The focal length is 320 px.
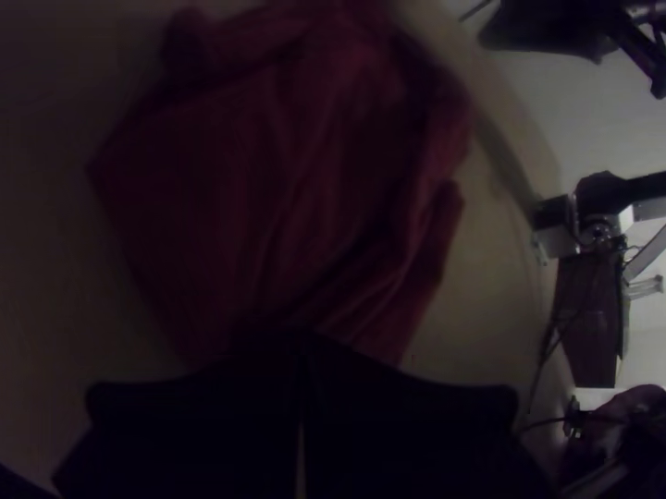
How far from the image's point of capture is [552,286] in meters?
0.40

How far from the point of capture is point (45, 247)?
0.385ft

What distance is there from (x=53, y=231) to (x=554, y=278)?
580 mm

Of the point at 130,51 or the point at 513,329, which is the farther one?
the point at 513,329

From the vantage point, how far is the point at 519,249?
0.35 meters

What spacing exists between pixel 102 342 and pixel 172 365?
40 mm

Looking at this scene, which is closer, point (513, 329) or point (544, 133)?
point (513, 329)

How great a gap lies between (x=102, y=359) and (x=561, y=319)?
58.5 centimetres

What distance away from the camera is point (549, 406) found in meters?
0.38

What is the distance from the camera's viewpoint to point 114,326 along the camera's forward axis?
133 millimetres

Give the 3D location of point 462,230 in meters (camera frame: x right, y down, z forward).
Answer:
(0.123, -0.018, 0.287)

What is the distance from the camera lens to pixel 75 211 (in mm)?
129

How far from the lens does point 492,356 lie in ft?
0.95

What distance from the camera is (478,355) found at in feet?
0.91

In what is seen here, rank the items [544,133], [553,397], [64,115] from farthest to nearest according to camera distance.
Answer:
[544,133], [553,397], [64,115]

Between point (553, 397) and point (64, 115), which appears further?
point (553, 397)

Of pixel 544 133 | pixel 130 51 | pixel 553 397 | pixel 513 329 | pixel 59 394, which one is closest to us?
pixel 59 394

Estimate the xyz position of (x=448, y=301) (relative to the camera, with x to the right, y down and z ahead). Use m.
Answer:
(0.100, 0.044, 0.261)

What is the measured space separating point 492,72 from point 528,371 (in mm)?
473

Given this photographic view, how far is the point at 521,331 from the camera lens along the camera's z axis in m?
0.33

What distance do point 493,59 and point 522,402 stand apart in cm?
57.3

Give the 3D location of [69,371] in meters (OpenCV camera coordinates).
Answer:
(-0.134, 0.063, 0.114)

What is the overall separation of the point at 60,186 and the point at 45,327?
3.08 inches
